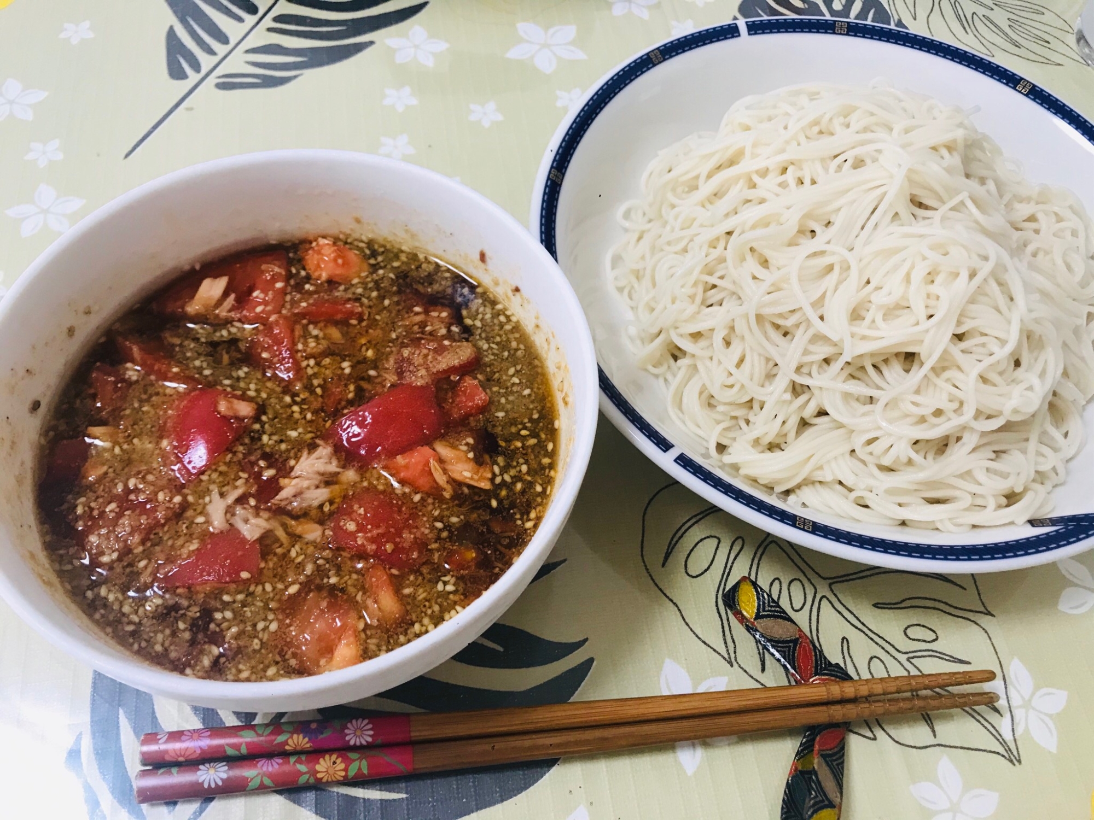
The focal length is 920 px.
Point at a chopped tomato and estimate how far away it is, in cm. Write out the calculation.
Pixel: (232, 293)
Edges: (152, 308), (286, 276)
Apparent size = √((286 - 152)² + (308 - 276)²) = 138 px
Physical size ≈ 4.0 cm
Distance = focal length × physical size / apparent size = 920 × 4.0 / 138 = 26.7 cm
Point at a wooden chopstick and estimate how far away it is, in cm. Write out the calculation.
Pixel: (507, 744)
Edges: (140, 784), (993, 698)
Apparent size = √((993 - 140)² + (784 - 698)²) = 857 px
Physical size ≈ 21.5 cm
Distance = focal length × physical size / apparent size = 920 × 21.5 / 857 = 23.1 cm
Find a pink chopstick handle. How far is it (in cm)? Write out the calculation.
Pixel: (271, 772)
Edges: (133, 785), (411, 759)
Apparent size = √((411 - 133)² + (785 - 759)²) = 279 px
Physical size ≈ 6.9 cm
Distance = focal length × physical size / apparent size = 920 × 6.9 / 279 = 22.8 cm
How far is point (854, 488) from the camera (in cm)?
27.7
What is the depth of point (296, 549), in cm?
23.0
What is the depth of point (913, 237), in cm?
28.5
